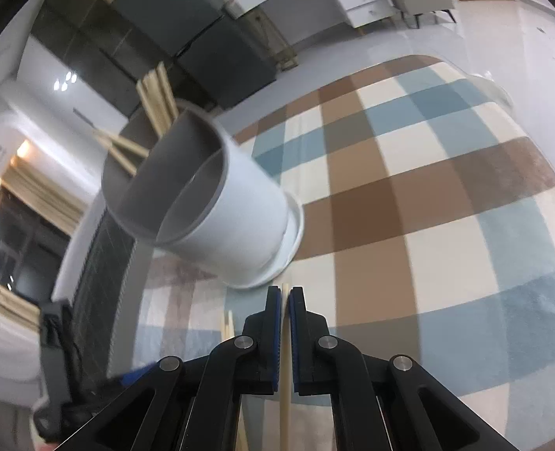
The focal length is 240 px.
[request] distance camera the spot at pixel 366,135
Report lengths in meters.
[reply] Somewhere near 0.251 meters.
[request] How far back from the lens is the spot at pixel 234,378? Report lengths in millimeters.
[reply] The camera is 62 millimeters from the spot at pixel 234,378.
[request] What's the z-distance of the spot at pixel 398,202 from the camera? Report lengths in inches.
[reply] Estimated at 7.5 inches.
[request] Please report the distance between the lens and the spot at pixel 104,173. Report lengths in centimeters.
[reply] That's 18.0 centimeters.
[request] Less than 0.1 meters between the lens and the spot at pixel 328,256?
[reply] No
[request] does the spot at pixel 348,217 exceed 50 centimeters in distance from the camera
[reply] No
